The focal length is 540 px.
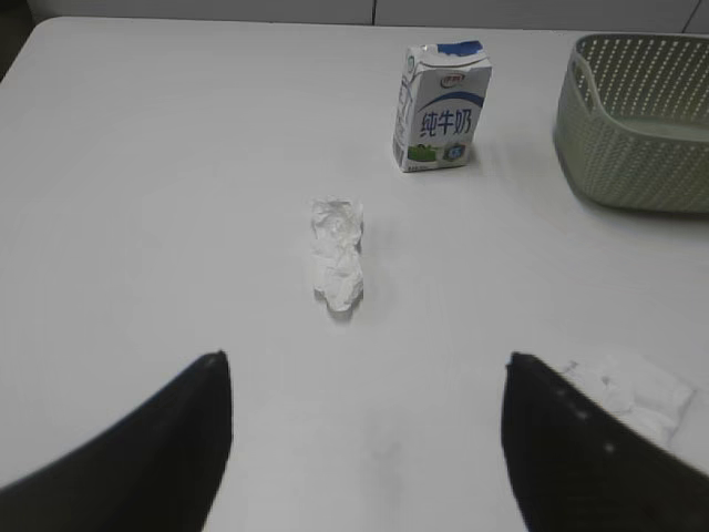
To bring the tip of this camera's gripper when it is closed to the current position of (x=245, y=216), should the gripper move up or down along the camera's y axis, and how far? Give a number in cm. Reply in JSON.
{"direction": "up", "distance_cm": 5.7}

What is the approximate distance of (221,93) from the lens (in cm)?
55.2

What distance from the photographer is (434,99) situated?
444 millimetres

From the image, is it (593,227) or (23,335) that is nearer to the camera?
(23,335)

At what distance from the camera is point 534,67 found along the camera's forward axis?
62.3 centimetres

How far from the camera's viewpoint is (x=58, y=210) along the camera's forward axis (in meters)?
0.435

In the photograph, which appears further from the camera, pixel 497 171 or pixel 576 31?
pixel 576 31

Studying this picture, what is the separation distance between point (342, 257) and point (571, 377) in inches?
6.64

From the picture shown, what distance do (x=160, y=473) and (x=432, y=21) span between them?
68.4cm

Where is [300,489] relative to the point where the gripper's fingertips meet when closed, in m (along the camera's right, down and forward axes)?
(-0.033, 0.104, 0.188)

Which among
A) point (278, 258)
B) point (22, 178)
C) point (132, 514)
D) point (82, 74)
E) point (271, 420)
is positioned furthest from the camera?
point (82, 74)

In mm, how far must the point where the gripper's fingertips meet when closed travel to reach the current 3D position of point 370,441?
224

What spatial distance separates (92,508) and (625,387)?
359 millimetres

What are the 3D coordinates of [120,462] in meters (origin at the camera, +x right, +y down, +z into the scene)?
(-0.033, 0.030, 0.077)

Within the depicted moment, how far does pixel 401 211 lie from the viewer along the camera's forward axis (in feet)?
1.500

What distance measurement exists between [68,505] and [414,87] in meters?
0.411

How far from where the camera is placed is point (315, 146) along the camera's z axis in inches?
19.94

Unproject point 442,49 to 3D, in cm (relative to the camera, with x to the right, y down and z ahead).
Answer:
(7.0, -15.9, 43.9)

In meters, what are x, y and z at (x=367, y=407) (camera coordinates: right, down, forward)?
(0.008, 0.100, 0.342)

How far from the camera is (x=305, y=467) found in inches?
12.46

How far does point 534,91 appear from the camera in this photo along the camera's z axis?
590 mm

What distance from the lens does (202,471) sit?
102 millimetres

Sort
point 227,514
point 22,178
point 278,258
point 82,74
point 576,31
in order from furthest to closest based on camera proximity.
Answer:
point 576,31 > point 82,74 > point 22,178 > point 278,258 > point 227,514

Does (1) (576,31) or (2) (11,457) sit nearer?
(2) (11,457)

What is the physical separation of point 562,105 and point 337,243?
0.831 ft

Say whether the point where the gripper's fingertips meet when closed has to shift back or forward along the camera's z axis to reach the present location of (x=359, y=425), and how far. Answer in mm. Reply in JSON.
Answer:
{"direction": "forward", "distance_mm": 214}

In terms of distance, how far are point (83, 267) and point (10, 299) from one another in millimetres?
50
